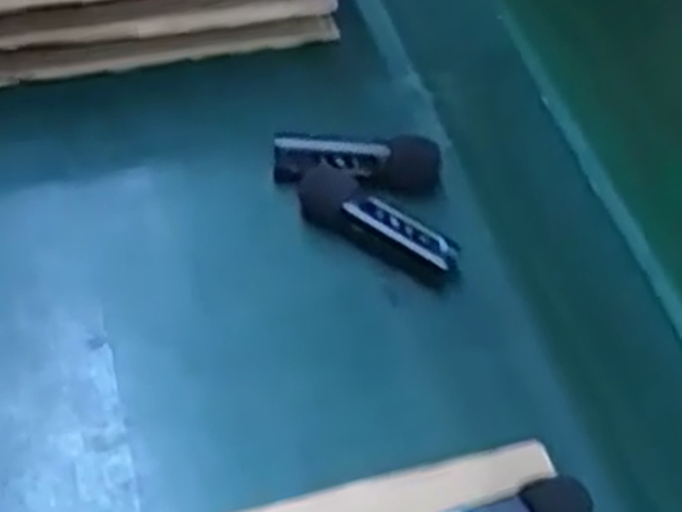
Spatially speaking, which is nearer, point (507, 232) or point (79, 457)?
point (79, 457)

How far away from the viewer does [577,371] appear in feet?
1.306

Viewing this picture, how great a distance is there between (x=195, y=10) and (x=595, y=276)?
193mm

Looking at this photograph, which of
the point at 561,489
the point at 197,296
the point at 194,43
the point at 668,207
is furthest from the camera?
the point at 668,207

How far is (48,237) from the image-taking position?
0.398m

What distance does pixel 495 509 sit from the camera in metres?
0.331

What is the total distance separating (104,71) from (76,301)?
0.385 feet

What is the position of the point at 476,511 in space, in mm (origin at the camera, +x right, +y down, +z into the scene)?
(40, 76, 328)

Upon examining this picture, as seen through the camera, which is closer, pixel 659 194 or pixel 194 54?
pixel 194 54

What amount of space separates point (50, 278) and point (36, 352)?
1.23 inches

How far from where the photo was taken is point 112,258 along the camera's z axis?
39.4 cm

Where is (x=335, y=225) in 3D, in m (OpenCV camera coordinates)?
(-0.002, -0.011, 0.408)

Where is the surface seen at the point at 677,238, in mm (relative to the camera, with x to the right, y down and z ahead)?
(212, -11, 686)

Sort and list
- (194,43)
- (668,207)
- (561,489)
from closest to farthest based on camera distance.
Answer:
(561,489)
(194,43)
(668,207)

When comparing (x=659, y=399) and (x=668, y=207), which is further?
(x=668, y=207)

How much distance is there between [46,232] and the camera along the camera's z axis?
399mm

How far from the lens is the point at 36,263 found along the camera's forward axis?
0.389 metres

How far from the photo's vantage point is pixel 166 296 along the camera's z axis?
390 mm

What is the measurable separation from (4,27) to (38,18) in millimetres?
14

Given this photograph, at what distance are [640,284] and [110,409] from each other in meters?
0.207

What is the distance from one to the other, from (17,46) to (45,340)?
5.16 inches

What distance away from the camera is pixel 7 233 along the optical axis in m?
0.397

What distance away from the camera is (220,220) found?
0.411 meters
